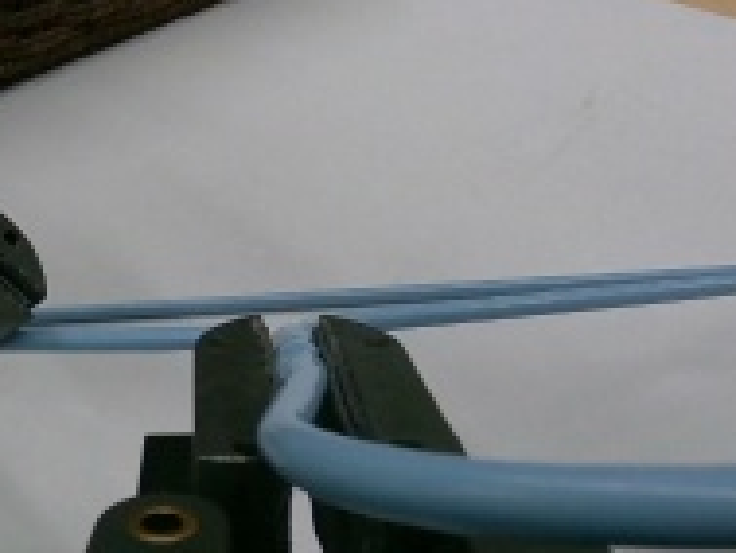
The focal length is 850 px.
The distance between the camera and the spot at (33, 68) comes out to 32cm.
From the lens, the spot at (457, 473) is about 6cm away.
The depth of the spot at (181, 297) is 23cm.
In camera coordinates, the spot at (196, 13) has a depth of 38cm.
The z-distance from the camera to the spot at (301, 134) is 30cm.
